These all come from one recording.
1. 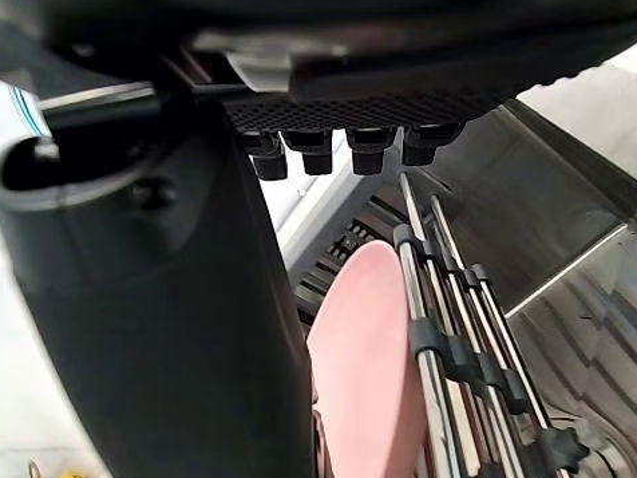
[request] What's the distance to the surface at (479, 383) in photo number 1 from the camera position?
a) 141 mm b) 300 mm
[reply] a)
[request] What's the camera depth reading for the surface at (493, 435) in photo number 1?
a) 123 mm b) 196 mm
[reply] a)
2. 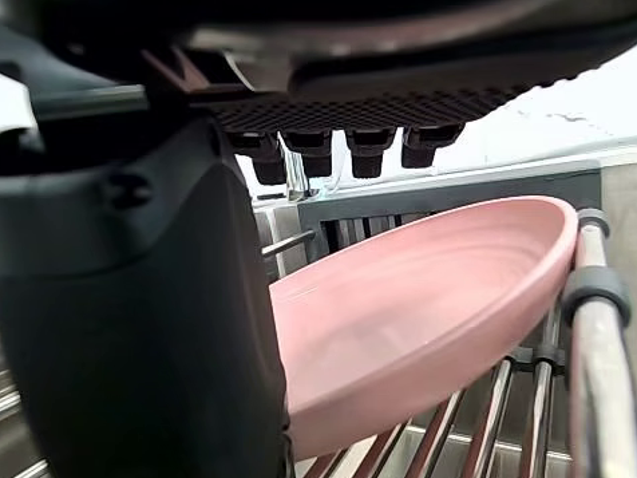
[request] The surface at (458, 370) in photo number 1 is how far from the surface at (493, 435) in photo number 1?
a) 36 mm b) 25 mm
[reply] b)
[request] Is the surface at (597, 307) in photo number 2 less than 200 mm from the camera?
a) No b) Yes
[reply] b)
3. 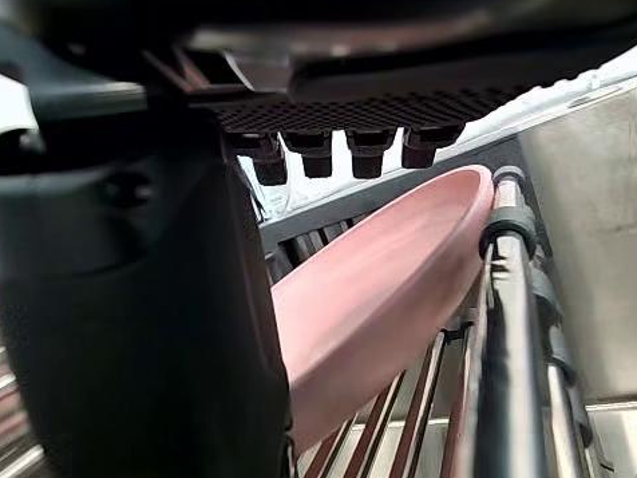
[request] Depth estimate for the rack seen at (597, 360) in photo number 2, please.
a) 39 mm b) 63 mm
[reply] b)
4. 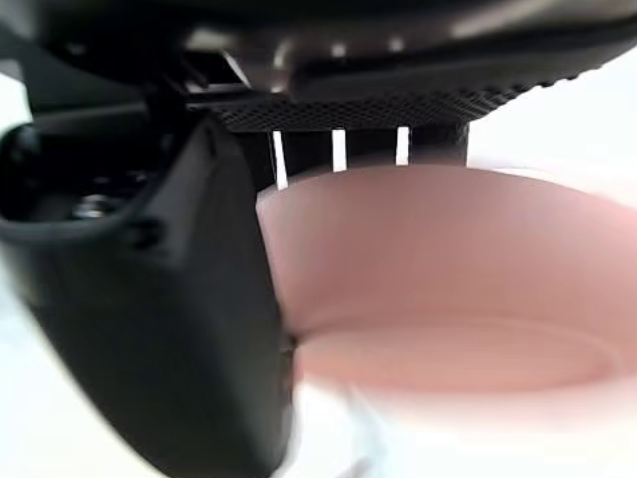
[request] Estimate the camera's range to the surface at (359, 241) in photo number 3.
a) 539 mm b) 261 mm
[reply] b)
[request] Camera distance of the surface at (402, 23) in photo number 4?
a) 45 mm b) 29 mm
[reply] a)
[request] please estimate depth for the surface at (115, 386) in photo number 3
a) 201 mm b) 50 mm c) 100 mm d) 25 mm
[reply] b)
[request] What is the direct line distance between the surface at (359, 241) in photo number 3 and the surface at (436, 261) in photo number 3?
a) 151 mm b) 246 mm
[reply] a)
